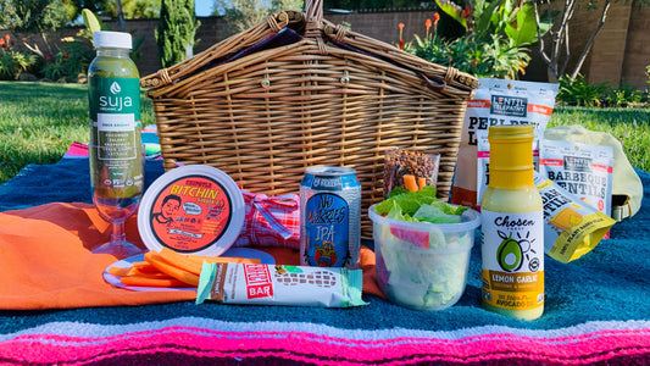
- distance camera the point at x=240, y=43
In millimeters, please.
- 746 millimeters
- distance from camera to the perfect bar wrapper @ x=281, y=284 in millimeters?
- 608 millimeters
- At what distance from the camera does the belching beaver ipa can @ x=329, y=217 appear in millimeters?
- 661 millimeters
